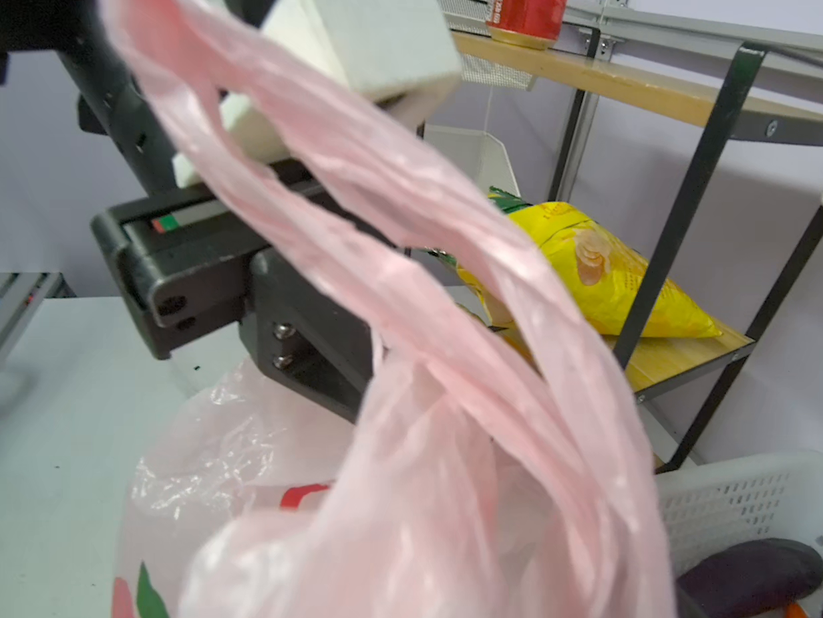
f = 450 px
From the camera's view, which way should the gripper move to get away from the eggplant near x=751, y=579: right or left? left
If someone wants the gripper to back off from the eggplant, which way, left or right, should they move it in the camera's view? left
